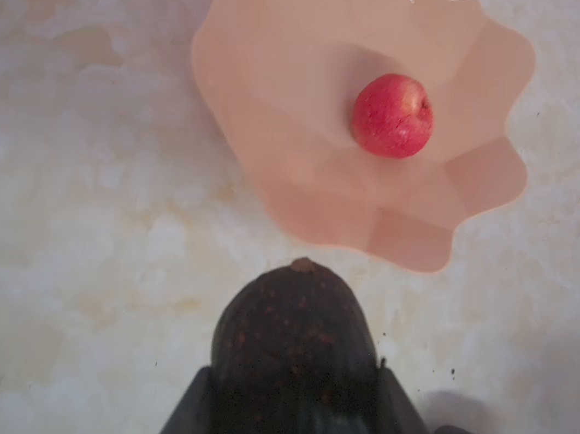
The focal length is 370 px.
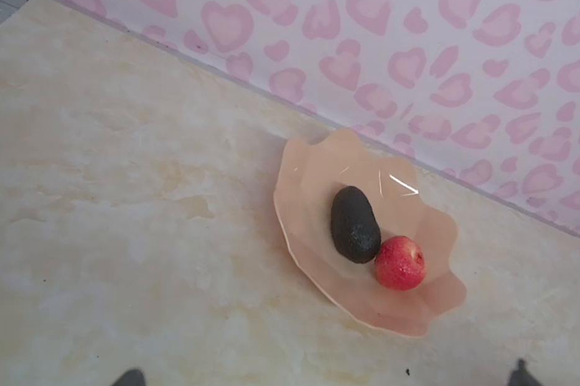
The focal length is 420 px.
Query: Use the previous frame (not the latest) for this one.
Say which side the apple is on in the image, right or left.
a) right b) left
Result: a)
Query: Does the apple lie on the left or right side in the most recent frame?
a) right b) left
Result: a)
